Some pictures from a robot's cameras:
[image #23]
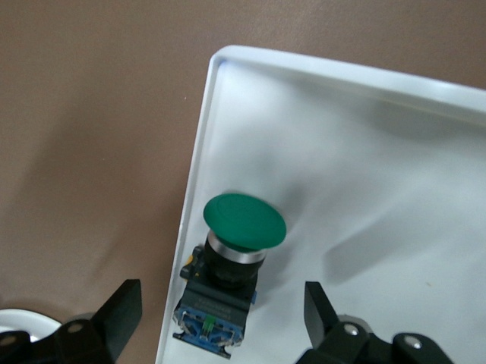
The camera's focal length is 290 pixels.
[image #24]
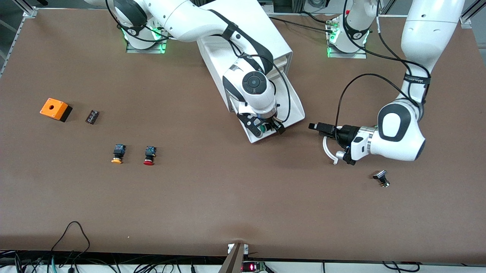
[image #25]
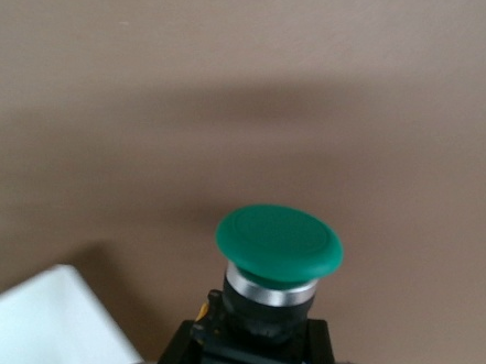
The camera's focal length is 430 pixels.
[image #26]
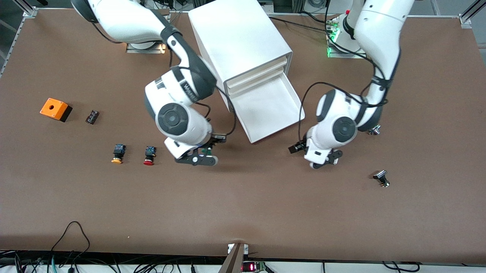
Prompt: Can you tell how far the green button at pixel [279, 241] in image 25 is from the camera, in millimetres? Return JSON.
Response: {"result_mm": 135}

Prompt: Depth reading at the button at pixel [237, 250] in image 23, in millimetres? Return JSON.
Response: {"result_mm": 159}

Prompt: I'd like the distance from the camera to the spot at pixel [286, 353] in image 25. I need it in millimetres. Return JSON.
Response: {"result_mm": 136}

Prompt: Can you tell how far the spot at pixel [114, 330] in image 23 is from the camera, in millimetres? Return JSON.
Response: {"result_mm": 119}

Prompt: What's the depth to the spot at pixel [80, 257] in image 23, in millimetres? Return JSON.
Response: {"result_mm": 280}

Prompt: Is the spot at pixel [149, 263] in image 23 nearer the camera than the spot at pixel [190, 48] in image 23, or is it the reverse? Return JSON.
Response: {"result": "spot at pixel [190, 48] in image 23"}

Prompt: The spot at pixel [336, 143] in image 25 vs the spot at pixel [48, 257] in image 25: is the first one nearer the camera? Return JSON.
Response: {"result": true}

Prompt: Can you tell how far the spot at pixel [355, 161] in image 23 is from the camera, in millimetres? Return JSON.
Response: {"result_mm": 177}

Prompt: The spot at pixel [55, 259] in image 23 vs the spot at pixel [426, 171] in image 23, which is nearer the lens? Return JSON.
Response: {"result": "spot at pixel [426, 171] in image 23"}

